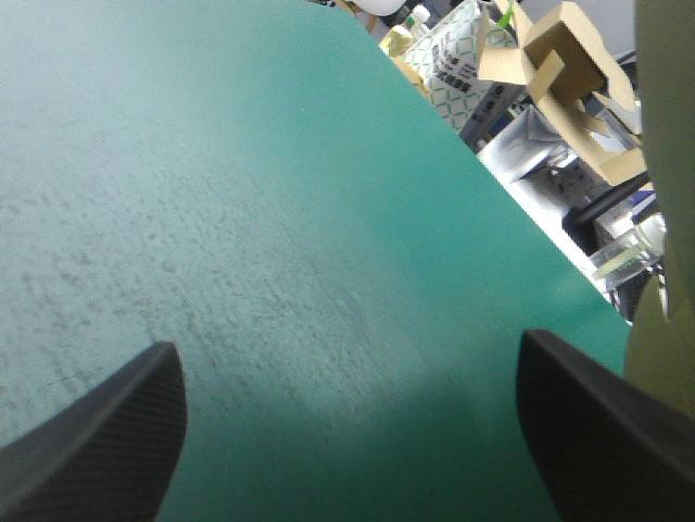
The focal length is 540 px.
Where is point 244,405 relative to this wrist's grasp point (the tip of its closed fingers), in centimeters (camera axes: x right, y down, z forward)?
(-5.9, 6.9, 19.6)

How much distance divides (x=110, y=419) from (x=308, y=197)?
400 millimetres

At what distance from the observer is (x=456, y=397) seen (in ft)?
1.416

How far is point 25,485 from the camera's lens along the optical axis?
67 mm

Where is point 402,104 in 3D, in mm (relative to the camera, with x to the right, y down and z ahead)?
(83, -181, 751)

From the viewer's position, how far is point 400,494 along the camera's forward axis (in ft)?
1.117

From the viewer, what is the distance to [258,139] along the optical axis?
49.2 centimetres

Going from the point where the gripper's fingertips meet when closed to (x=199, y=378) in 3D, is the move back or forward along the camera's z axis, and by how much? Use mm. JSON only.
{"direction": "forward", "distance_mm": 190}

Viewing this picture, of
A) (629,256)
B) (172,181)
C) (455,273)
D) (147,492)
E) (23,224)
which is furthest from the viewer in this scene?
(629,256)

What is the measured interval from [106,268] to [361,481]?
0.654 ft

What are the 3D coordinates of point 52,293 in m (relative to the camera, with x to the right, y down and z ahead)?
(-0.156, 0.032, 0.291)

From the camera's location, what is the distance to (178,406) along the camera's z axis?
4.59 inches

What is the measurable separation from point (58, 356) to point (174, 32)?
0.356 meters

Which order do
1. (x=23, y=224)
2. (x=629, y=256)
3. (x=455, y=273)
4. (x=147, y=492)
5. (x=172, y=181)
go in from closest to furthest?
(x=147, y=492) → (x=23, y=224) → (x=172, y=181) → (x=455, y=273) → (x=629, y=256)

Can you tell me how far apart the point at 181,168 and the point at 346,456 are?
0.779ft

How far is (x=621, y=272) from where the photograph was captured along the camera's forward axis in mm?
1023

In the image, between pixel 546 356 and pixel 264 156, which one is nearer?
pixel 546 356

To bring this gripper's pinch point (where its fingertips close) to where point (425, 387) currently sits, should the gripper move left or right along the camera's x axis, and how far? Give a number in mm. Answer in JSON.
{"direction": "right", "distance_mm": 62}

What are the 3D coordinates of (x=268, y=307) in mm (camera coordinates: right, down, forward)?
(-52, 51, 375)

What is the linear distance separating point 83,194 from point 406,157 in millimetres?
402

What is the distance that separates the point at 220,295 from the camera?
0.355 metres

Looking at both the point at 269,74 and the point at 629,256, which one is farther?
the point at 629,256

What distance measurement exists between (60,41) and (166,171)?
0.134m

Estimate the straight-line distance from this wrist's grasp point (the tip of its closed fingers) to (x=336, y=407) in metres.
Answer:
0.250

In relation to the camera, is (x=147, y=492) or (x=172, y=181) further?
(x=172, y=181)

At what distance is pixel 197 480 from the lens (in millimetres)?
273

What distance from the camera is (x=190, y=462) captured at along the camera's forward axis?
0.276 m
